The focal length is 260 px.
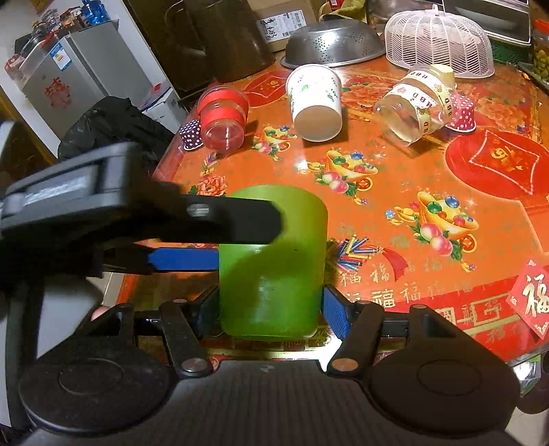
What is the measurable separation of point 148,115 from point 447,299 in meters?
1.317

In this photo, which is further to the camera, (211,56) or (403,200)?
(211,56)

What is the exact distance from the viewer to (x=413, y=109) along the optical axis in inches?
6.96

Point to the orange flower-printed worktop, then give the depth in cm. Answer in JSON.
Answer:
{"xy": [395, 192], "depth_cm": 20.0}

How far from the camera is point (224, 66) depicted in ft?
1.624

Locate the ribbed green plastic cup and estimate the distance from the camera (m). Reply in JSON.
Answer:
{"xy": [275, 264], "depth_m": 0.114}

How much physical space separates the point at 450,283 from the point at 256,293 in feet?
0.436

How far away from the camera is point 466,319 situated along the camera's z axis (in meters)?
0.124

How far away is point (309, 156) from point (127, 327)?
0.783ft

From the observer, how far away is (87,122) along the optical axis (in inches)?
32.63

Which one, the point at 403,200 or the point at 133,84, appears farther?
the point at 133,84

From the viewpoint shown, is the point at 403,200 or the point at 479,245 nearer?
the point at 479,245

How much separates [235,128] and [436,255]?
24.7 centimetres

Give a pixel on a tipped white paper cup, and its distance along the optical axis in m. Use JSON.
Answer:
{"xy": [316, 103], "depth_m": 0.224}

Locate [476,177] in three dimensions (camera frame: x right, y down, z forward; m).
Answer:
(0.189, -0.048, 0.176)

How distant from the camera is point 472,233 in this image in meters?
0.153

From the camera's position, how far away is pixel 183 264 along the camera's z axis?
0.177m

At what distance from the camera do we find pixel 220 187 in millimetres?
284

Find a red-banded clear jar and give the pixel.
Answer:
(223,118)

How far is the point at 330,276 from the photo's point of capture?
17.9 centimetres

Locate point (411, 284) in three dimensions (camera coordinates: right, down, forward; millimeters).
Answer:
(96, 38, 153)
